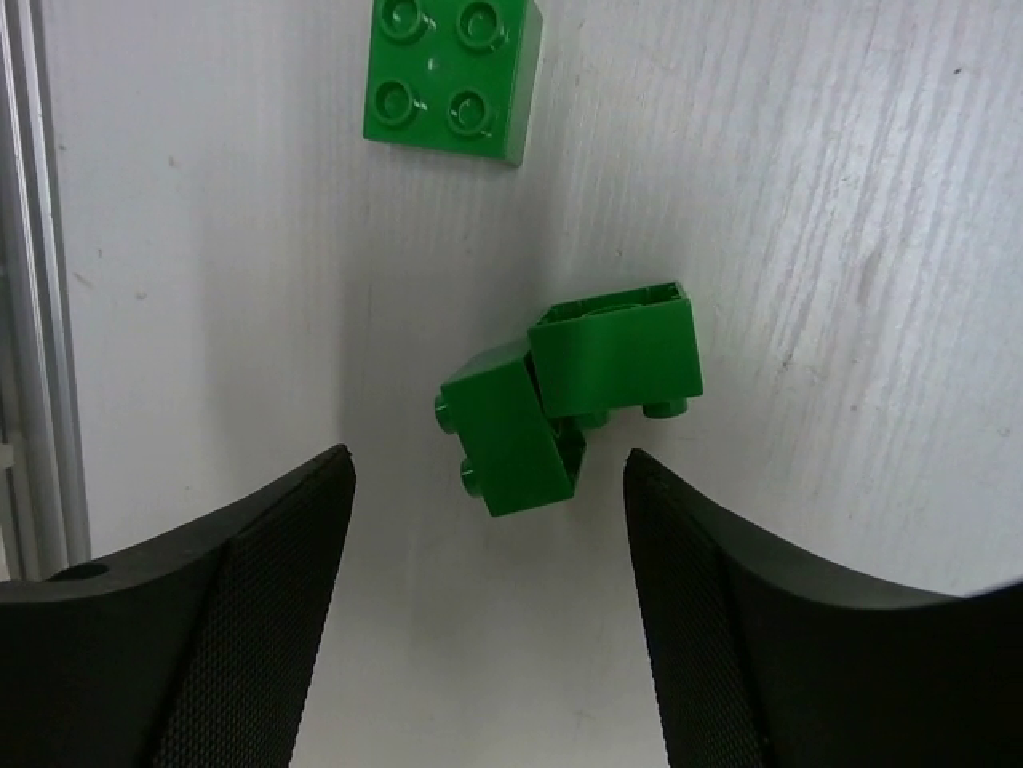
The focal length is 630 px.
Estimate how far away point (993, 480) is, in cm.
14.2
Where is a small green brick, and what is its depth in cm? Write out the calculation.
Location: (453, 63)
Opposite edges: (369, 65), (533, 84)
Size in pixels = sqrt((533 - 369)^2 + (84 - 65)^2) = 165 px
True size: about 3.4 cm
Depth = focal length * true size / size in pixels = 630 * 3.4 / 165 = 13.0 cm
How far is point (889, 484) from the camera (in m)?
0.15
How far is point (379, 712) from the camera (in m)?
0.20
